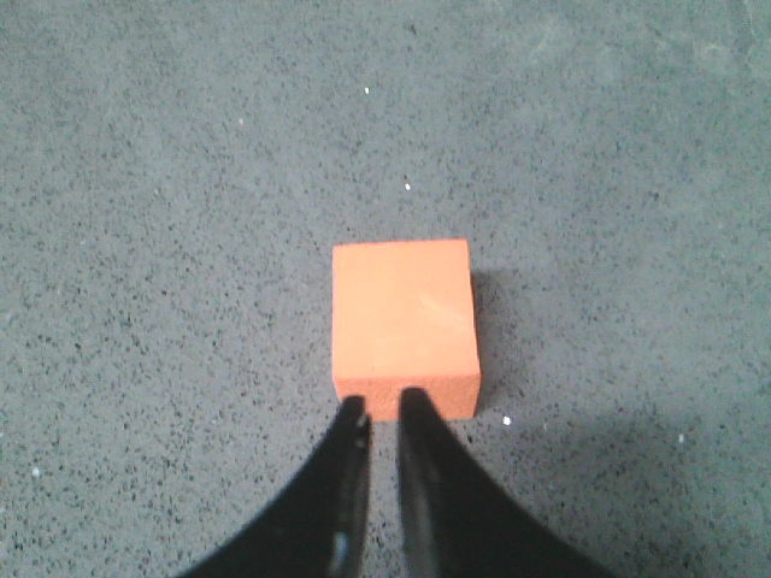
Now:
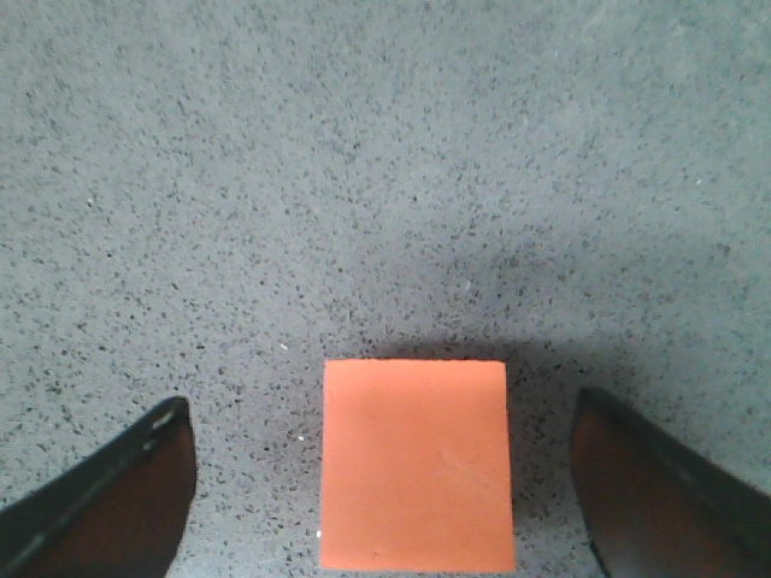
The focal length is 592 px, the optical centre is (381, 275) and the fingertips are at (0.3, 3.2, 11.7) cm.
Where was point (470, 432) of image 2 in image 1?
[442, 286]
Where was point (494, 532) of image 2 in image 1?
[462, 348]
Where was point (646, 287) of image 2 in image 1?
[592, 226]
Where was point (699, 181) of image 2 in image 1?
[629, 150]
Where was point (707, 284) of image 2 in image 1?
[642, 221]
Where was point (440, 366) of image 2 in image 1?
[418, 246]
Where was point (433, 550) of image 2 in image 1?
[416, 363]
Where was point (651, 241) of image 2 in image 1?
[594, 194]
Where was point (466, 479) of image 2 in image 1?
[440, 316]
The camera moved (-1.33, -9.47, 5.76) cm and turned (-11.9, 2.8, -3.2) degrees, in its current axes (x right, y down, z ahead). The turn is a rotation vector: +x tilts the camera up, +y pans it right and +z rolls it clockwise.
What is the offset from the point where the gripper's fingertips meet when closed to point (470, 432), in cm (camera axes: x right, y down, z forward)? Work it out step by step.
Same point in image 1: (442, 286)
Lens distortion: small
Without the rotation = (442, 286) rotated by (11.9, -2.8, 3.2) degrees = (416, 165)
Disparity in y = 165 − 432 = -267 px
Pixels from centre = 165 − 275 = -110 px
Depth = (focal length × move down − pixels from centre × move ahead) ÷ disparity = (592 × (-9.47) − (-110) × 5.76) ÷ (-267) = (-5606.24 − (-633.6)) ÷ (-267) = -4972.64 ÷ (-267) = 18.6 cm
Right of the camera = (x − centre x) × depth ÷ focal length = (470 − 381) × 18.6 ÷ 592 = 2.8 cm
Down from the camera = (y − centre y) × depth ÷ focal length = (432 − 275) × 18.6 ÷ 592 = 4.9 cm
Offset = (right, down, depth) − fingertips = (2.8, 4.9, 18.6) − (0.3, 3.2, 11.7) = (2.5, 1.7, 6.9) cm
Would closing now pinch that exact spot? no
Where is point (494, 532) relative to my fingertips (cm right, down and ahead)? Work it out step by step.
Same point in image 1: (462, 348)
Lens distortion: small
Without the rotation = (462, 348) rotated by (11.9, -2.8, 3.2) degrees = (432, 228)
Disparity in y = 228 − 532 = -304 px
Pixels from centre = 228 − 275 = -47 px
Depth = (focal length × move down − pixels from centre × move ahead) ÷ disparity = (592 × (-9.47) − (-47) × 5.76) ÷ (-304) = (-5606.24 − (-270.72)) ÷ (-304) = -5335.52 ÷ (-304) = 17.6 cm
Right of the camera = (x − centre x) × depth ÷ focal length = (494 − 381) × 17.6 ÷ 592 = 3.4 cm
Down from the camera = (y − centre y) × depth ÷ focal length = (532 − 275) × 17.6 ÷ 592 = 7.6 cm
Offset = (right, down, depth) − fingertips = (3.4, 7.6, 17.6) − (0.3, 3.2, 11.7) = (3.1, 4.4, 5.9) cm
Would closing now pinch that exact spot? no
